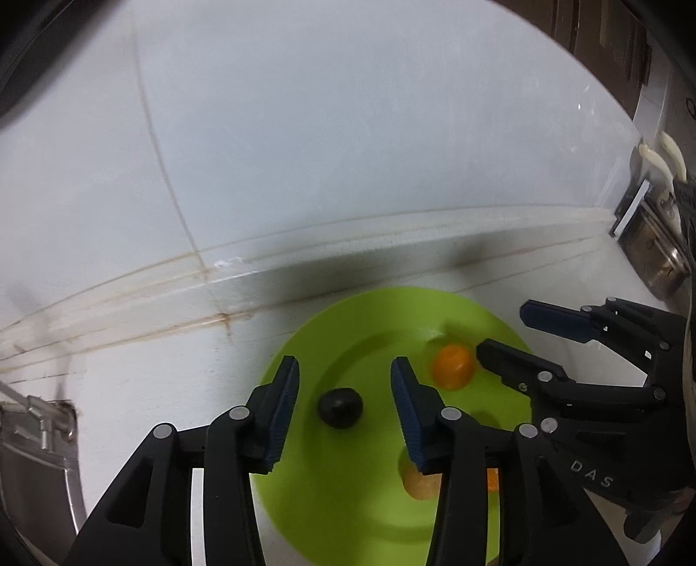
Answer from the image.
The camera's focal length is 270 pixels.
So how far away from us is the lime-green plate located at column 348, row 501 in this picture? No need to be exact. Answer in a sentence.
In this image, the depth of the lime-green plate located at column 348, row 501 is roughly 13cm.
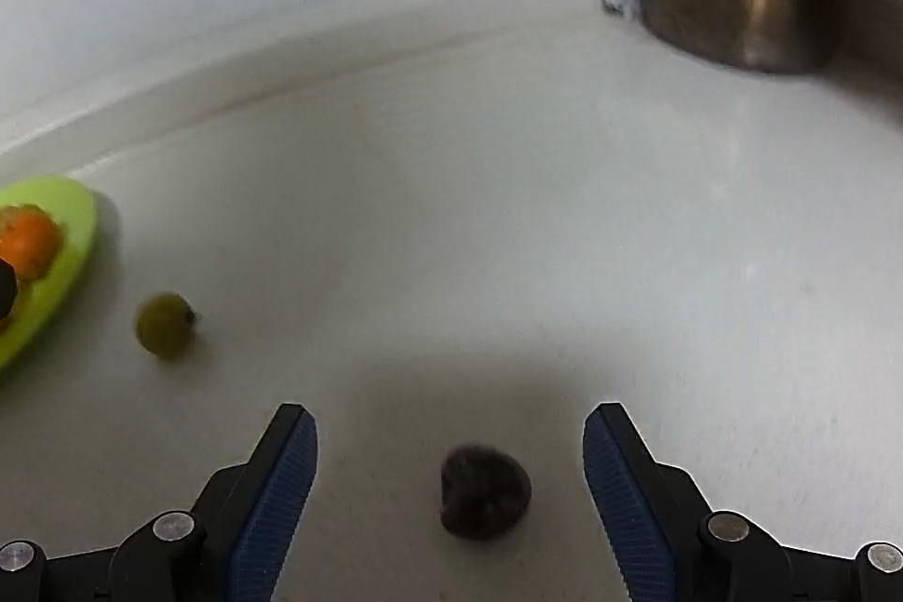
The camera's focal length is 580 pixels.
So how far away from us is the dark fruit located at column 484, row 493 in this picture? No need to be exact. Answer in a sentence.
In this image, the depth of the dark fruit located at column 484, row 493 is roughly 16cm.
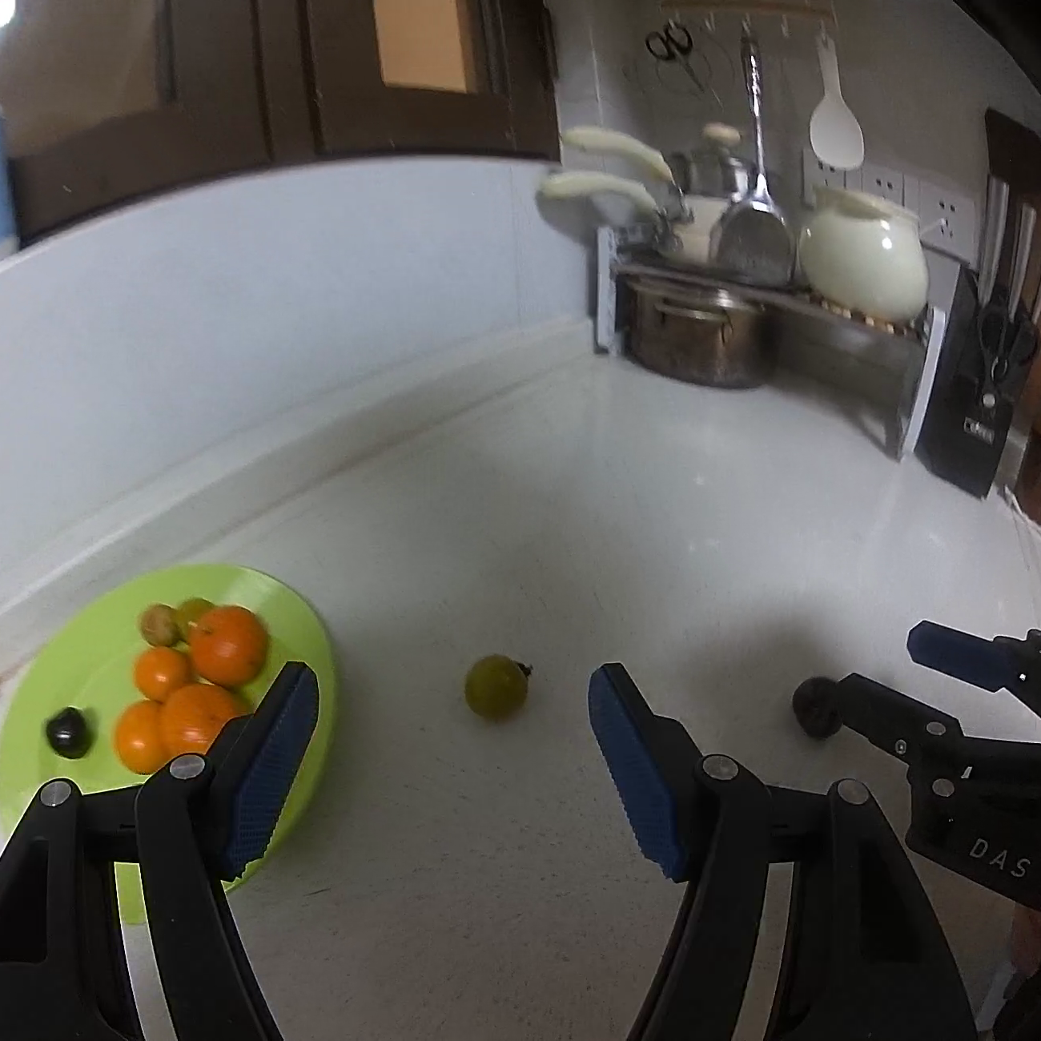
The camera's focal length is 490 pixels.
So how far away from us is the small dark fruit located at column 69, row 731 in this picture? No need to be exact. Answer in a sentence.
In this image, the depth of the small dark fruit located at column 69, row 731 is roughly 18cm.
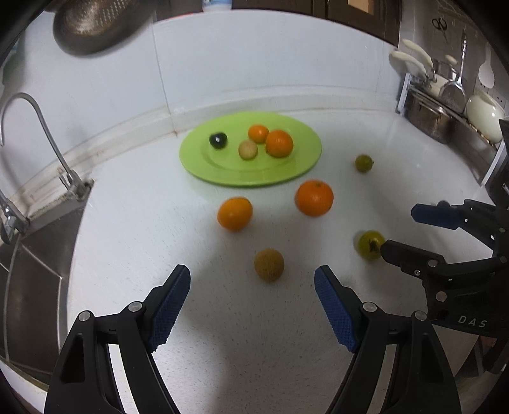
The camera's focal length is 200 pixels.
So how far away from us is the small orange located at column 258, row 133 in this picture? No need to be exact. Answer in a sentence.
In this image, the depth of the small orange located at column 258, row 133 is roughly 28cm.
